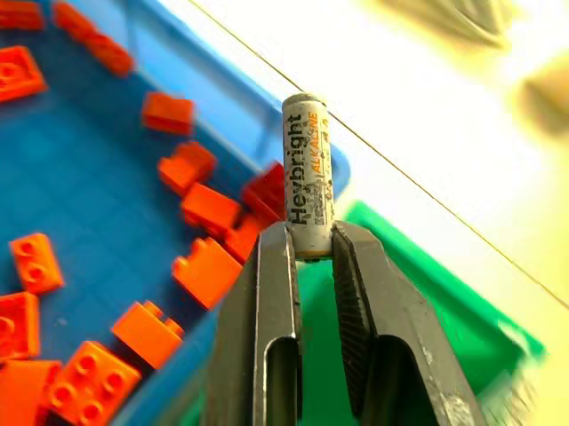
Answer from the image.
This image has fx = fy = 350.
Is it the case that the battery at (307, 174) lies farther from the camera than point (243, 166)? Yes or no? No.
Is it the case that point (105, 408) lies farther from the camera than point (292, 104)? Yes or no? Yes.
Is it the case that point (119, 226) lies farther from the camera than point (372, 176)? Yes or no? No.
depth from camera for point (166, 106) 23.4 cm.
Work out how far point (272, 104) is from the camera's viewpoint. 20.6 cm.
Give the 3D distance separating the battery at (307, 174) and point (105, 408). 14.4 cm.
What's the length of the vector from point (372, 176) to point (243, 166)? 9.9 cm.
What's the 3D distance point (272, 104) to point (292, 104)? 10.7 cm.
